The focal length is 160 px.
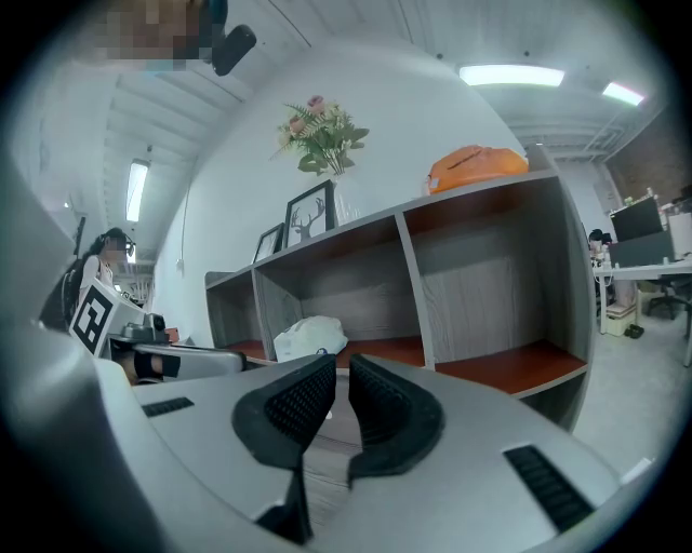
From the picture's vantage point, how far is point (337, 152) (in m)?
0.290

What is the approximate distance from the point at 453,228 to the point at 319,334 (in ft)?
1.046

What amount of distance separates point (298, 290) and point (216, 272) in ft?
1.169

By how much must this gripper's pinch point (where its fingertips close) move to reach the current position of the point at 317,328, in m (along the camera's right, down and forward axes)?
(-0.044, 0.045, 0.178)

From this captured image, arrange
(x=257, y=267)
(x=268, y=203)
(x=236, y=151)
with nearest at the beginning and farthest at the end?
(x=257, y=267)
(x=268, y=203)
(x=236, y=151)

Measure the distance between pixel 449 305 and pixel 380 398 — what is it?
0.882ft

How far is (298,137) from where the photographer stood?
0.260 metres

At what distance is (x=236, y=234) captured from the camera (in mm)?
628

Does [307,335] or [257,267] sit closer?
[307,335]

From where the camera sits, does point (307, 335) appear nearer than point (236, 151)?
Yes

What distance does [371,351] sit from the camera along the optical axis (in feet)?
0.928

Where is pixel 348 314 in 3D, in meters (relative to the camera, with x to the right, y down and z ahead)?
(0.007, 0.094, 0.374)

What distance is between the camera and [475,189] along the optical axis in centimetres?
15.7

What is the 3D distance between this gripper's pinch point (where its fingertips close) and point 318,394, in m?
0.032

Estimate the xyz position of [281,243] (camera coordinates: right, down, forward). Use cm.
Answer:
(-18.5, -9.0, 45.2)

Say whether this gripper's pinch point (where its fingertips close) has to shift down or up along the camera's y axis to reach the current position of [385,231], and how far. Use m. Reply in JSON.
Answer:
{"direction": "up", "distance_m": 0.126}

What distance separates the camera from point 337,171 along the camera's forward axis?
0.987ft

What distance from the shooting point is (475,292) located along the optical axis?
0.841 feet

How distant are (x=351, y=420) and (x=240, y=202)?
0.929 m

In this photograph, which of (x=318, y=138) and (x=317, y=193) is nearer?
(x=318, y=138)

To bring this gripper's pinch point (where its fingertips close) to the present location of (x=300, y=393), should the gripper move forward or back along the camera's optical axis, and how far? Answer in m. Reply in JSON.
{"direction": "back", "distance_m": 0.043}

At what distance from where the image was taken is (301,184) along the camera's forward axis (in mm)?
464

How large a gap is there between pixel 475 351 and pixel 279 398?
1.156 ft

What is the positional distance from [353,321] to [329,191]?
0.327m

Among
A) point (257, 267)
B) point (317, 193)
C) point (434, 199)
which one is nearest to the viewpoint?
point (434, 199)

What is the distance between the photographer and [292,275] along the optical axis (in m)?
0.432

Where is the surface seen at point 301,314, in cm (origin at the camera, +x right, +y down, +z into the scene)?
(-12.2, 11.1, 43.5)
